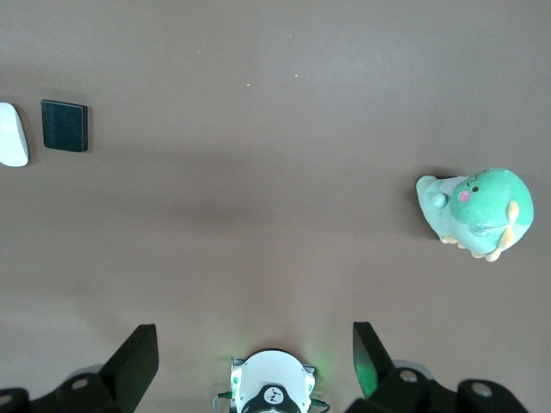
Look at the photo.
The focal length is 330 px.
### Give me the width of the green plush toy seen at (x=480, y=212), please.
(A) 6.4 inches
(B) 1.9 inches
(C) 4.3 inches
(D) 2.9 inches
A

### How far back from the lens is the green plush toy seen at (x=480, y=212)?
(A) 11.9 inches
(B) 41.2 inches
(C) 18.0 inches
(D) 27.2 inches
C

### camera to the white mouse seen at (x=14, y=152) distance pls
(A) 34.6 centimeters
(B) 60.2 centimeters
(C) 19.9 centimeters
B

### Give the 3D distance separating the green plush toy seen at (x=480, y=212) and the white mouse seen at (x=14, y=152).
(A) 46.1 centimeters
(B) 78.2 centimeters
B

